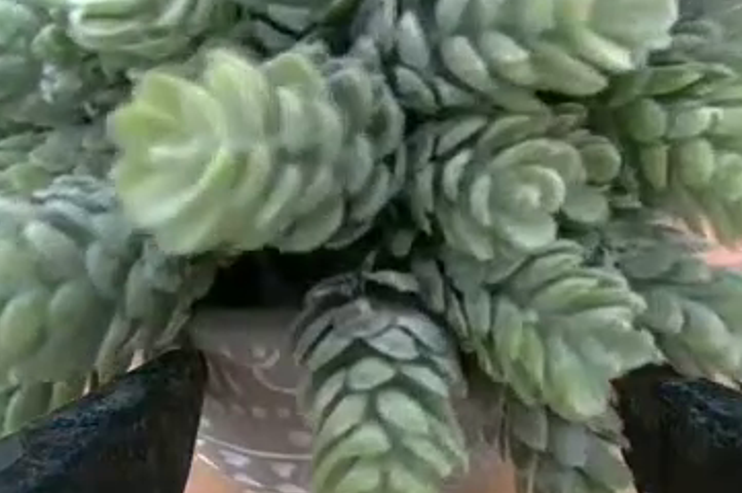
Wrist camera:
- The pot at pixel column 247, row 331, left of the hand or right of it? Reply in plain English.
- In this image, the pot at pixel column 247, row 331 sits on the gripper's left.
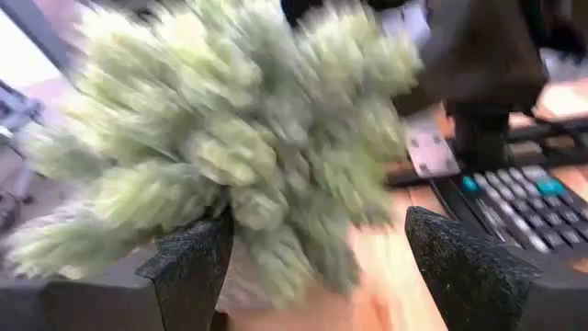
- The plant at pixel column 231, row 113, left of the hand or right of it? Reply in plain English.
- In this image, the plant at pixel column 231, row 113 sits on the gripper's left.
